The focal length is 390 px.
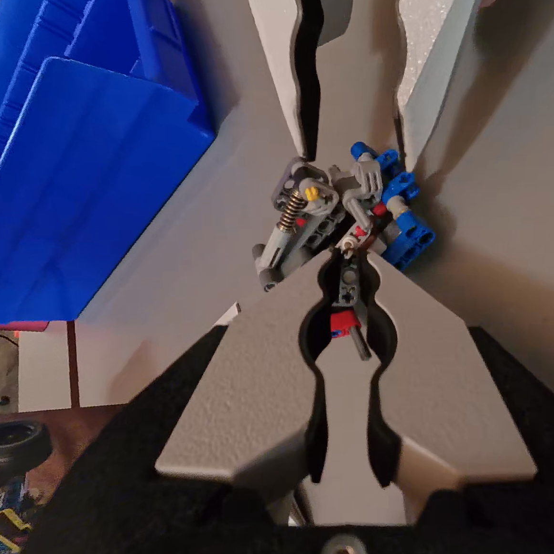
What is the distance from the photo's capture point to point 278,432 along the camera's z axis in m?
0.070

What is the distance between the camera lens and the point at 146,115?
0.267 m

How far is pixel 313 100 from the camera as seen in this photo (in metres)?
0.149

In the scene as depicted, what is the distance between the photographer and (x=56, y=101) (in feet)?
0.798

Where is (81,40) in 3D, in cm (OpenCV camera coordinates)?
(-16.9, -21.4, 40.8)

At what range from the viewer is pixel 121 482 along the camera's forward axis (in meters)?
0.067

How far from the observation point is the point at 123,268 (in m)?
0.379

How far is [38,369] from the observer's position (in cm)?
50.4

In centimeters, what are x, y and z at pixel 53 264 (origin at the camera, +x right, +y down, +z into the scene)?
(-17.5, -0.8, 36.0)

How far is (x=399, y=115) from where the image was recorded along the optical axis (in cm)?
12.5

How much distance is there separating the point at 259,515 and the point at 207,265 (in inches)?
9.06

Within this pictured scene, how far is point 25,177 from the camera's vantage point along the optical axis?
0.281 meters

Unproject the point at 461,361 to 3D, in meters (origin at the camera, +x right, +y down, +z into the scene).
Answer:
(0.042, 0.019, 0.079)
